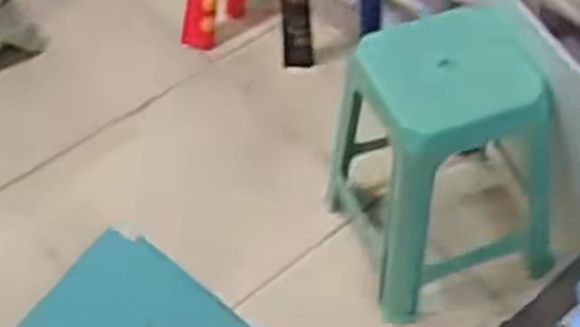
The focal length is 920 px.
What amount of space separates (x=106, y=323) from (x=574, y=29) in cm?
151.3

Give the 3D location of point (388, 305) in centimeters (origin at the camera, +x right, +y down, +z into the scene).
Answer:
(19.9, 28.7, 186.3)

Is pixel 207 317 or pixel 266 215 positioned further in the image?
pixel 266 215

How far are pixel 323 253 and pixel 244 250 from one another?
27.4 cm

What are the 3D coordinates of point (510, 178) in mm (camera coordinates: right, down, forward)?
(509, 34, 2111)

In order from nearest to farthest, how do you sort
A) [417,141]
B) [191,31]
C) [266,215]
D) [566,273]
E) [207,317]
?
[207,317], [417,141], [566,273], [266,215], [191,31]

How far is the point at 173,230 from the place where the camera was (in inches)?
89.77

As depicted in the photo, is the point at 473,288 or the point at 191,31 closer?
the point at 473,288

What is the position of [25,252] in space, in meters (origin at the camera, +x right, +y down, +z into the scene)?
(-0.527, 0.177, 1.875)

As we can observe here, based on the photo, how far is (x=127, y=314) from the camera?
1.371ft

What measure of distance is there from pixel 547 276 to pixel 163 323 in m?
1.691

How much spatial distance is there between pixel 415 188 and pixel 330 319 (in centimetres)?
40.6

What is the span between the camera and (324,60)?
99.20 inches

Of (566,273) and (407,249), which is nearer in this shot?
(407,249)

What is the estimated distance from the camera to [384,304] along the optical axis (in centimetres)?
185.8

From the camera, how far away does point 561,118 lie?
180.6 cm

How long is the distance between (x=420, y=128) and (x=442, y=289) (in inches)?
19.90

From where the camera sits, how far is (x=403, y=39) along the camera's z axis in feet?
5.327

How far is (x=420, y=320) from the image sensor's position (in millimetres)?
1943

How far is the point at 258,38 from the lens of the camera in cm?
262.0

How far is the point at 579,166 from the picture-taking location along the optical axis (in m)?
1.879

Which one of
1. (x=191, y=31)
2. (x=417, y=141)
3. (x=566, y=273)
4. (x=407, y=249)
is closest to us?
(x=417, y=141)

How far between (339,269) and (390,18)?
0.652 metres
